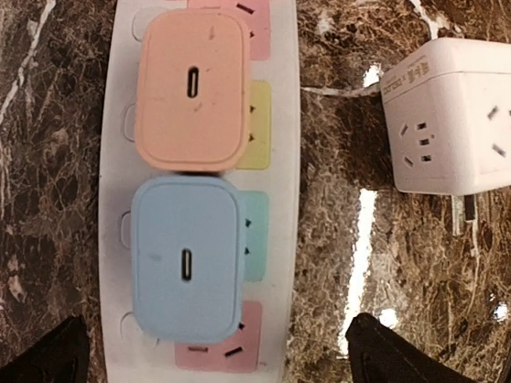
### What distance is the white cube adapter from the robot's fingertips? Use a full sentence.
The white cube adapter lies roughly 109 mm from the fingertips.

### Is the white power strip beyond where the jaws end up after a 23 mm advance along their pointing direction? (Y/N)
Y

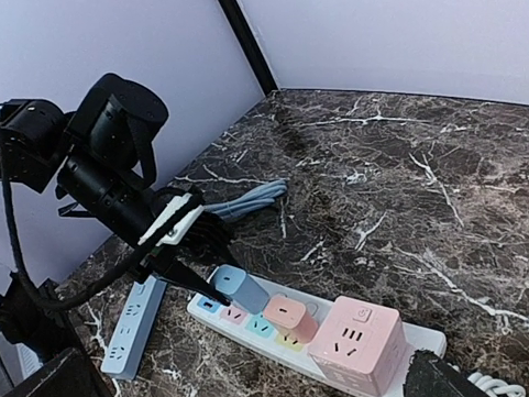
### What distance is the strip at 426,340 from the robot's fingertips? Use a full sentence.
The strip at 426,340 lies roughly 270 mm from the fingertips.

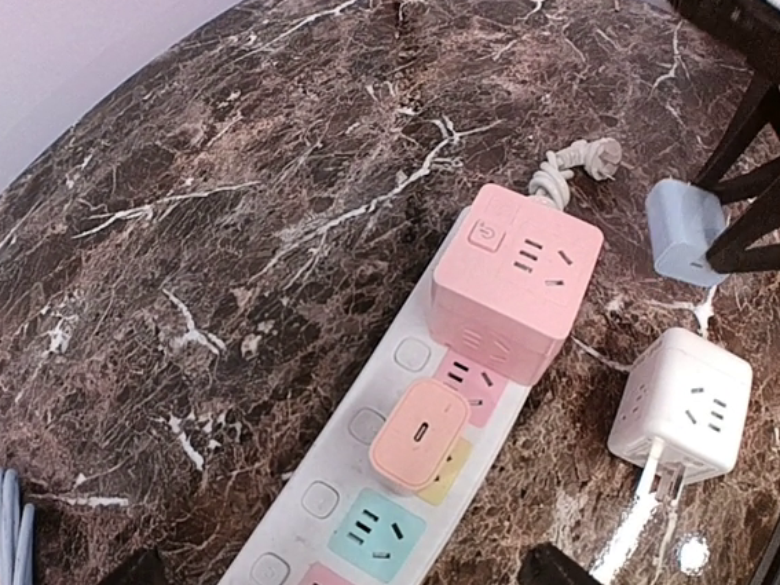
### What distance is the white cube adapter at 681,409 from the robot's fingertips? Use a full sentence.
The white cube adapter at 681,409 lies roughly 170 mm from the fingertips.

